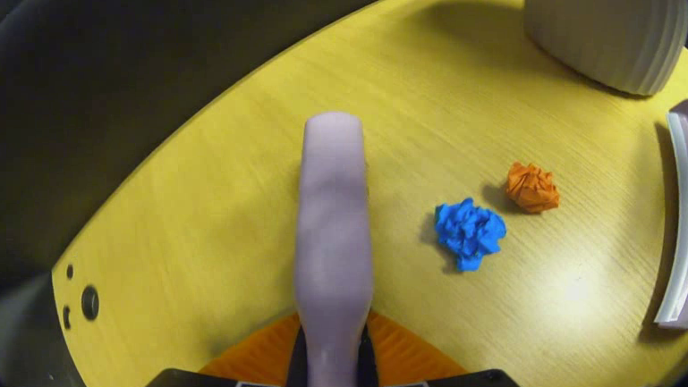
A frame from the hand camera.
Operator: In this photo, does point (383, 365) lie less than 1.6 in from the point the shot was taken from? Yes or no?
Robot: No.
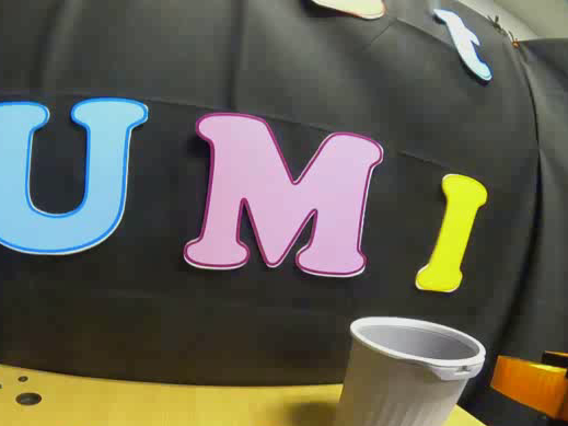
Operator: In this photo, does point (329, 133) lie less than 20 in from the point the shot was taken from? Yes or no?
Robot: No.
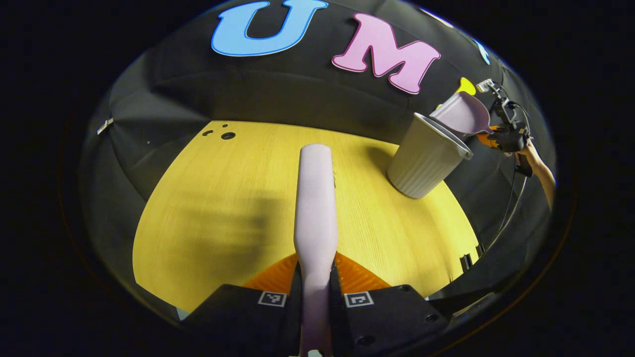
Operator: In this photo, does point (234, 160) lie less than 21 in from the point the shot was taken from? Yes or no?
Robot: Yes.
